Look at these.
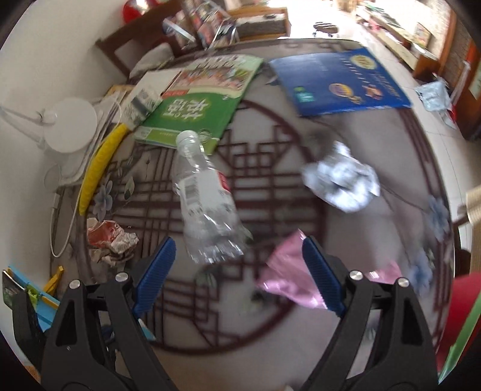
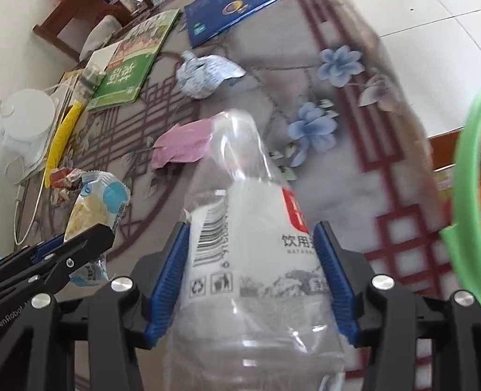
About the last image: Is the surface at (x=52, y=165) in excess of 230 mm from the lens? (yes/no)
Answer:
Yes.
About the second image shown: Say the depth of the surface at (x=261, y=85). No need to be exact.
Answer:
About 348 mm from the camera.
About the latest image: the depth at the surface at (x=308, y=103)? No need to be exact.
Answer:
Estimated at 304 mm.
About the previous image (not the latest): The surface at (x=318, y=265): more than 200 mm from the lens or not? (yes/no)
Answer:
No.
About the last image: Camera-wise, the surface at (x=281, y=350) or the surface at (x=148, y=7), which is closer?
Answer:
The surface at (x=281, y=350), by the look of it.
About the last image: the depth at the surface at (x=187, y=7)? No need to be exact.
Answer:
Roughly 521 mm.
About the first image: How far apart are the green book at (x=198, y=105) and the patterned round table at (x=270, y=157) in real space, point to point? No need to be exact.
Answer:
They're about 162 mm apart.
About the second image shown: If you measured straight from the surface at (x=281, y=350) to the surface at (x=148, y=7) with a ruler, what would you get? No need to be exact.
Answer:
Straight line: 1262 mm.
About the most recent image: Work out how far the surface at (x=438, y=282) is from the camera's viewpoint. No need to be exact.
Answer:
It's about 184 mm away.
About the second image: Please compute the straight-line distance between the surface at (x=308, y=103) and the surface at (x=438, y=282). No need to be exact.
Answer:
Around 229 mm, point to point.
